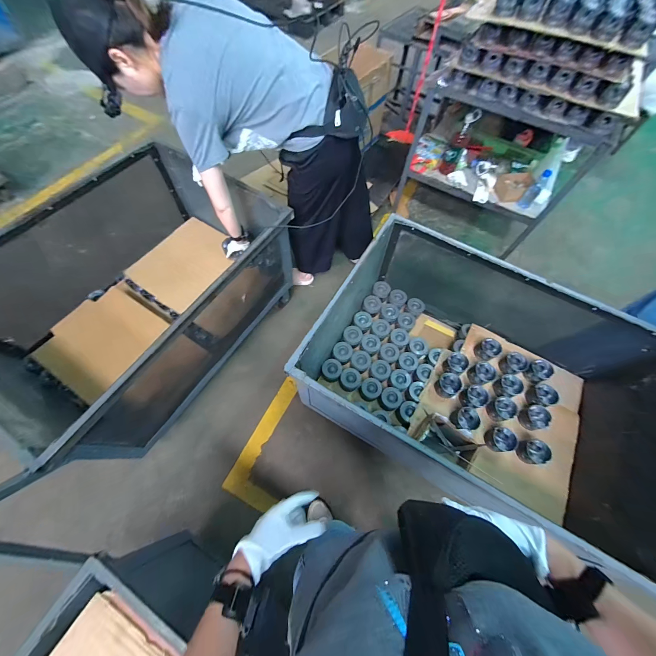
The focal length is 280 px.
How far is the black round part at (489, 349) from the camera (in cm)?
123.9
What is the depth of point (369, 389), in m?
1.185
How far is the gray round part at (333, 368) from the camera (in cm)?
124.2
